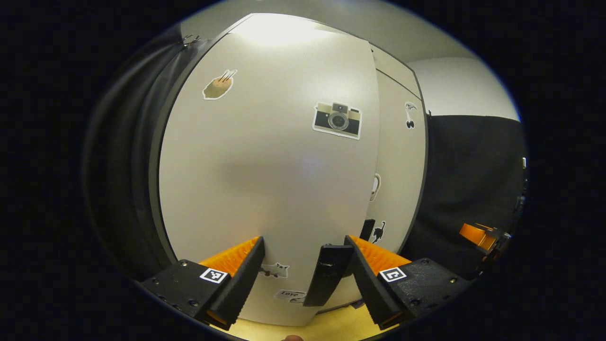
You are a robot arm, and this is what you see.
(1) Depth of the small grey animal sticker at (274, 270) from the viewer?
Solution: The z-distance from the camera to the small grey animal sticker at (274, 270) is 13.1 cm.
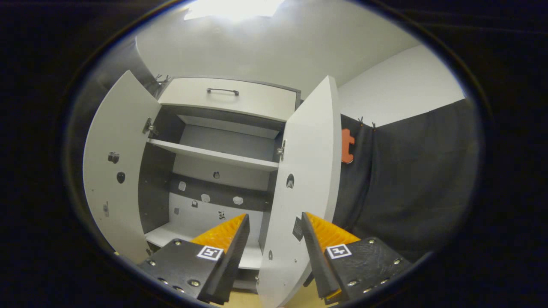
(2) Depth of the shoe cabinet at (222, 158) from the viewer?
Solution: The z-distance from the camera to the shoe cabinet at (222, 158) is 38.7 cm.
